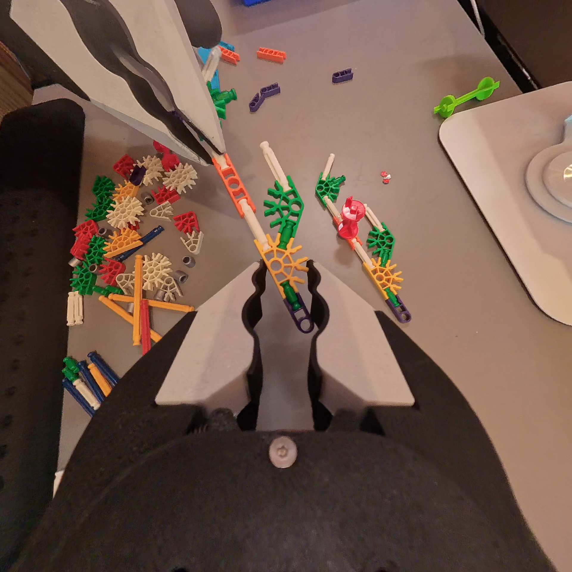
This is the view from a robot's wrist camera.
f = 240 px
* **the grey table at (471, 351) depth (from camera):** 18.8 centimetres
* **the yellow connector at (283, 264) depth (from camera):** 13.8 centimetres
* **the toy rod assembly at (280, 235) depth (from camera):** 14.2 centimetres
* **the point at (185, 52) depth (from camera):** 11.2 centimetres
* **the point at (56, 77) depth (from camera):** 12.2 centimetres
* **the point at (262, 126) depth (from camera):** 27.9 centimetres
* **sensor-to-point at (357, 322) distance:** 8.8 centimetres
